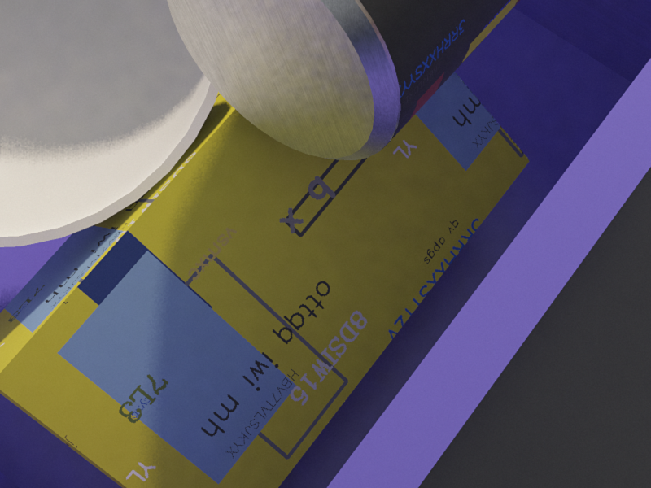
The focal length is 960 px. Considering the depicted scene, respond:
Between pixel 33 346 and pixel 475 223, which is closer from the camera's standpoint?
pixel 33 346

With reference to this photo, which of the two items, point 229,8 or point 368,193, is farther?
point 368,193

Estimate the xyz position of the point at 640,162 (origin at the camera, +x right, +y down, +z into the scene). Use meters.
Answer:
(0.066, -0.017, 0.202)

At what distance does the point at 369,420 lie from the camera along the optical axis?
13.82 inches

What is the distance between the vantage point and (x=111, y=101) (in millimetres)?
316

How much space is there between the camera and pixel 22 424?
0.352 meters

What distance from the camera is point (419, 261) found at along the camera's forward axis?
312mm

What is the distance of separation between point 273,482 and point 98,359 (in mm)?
68

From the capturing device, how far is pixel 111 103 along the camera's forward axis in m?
0.316

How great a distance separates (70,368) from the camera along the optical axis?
0.869 feet

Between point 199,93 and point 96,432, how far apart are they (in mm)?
105

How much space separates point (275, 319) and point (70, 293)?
6.2 centimetres

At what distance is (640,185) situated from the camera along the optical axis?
15.09 inches

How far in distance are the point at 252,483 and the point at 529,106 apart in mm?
195

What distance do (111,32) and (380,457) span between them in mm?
191

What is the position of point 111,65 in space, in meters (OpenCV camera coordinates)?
(-0.070, -0.059, 0.316)

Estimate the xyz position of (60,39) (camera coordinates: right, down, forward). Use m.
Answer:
(-0.087, -0.067, 0.315)

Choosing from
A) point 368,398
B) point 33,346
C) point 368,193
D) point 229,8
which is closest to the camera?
point 229,8

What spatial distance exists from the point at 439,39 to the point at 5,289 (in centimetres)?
21.8

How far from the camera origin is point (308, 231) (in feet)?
0.964

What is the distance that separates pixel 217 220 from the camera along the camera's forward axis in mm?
281

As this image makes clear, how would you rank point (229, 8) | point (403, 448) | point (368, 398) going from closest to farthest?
point (403, 448)
point (229, 8)
point (368, 398)

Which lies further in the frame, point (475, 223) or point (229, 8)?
point (475, 223)
